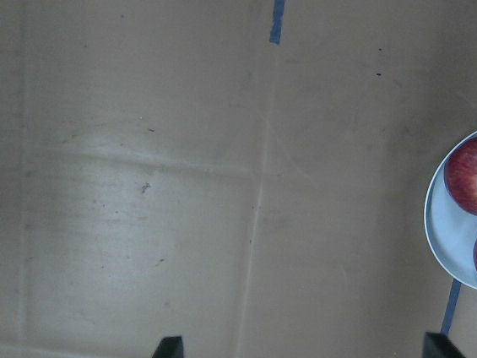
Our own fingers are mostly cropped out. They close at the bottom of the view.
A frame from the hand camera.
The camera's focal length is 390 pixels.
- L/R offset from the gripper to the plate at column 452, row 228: 18 cm right.
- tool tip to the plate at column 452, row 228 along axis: 26 cm.
